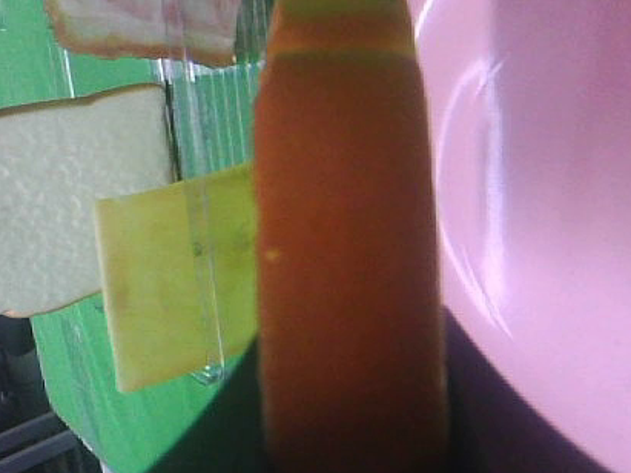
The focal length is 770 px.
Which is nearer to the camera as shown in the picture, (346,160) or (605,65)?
(346,160)

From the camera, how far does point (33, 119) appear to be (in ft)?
1.166

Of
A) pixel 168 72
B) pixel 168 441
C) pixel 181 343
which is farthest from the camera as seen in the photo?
pixel 168 441

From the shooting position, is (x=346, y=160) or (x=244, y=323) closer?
(x=346, y=160)

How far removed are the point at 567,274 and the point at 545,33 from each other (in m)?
0.067

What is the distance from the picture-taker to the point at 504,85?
0.215 meters

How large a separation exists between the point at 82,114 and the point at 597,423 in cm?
26.2

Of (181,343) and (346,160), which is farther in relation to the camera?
(181,343)

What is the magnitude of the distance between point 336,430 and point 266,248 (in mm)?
19

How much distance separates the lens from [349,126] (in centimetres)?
7.8

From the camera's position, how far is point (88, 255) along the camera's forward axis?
0.381m

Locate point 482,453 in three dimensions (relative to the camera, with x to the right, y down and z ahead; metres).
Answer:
(0.017, 0.022, 0.080)

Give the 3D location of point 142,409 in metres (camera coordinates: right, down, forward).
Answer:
(-0.117, 0.115, 0.537)

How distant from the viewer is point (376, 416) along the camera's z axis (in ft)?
0.256

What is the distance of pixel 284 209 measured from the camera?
0.077m

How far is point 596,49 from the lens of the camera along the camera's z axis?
191 millimetres

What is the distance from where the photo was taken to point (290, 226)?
76 mm

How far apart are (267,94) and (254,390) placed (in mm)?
35

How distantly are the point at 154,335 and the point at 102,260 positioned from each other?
0.037 m

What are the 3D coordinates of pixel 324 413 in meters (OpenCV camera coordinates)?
(0.001, 0.018, 0.078)

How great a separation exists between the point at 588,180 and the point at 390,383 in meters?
0.144

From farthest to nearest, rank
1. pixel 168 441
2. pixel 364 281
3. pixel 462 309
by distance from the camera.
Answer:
pixel 168 441, pixel 462 309, pixel 364 281

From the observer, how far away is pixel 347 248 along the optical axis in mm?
76
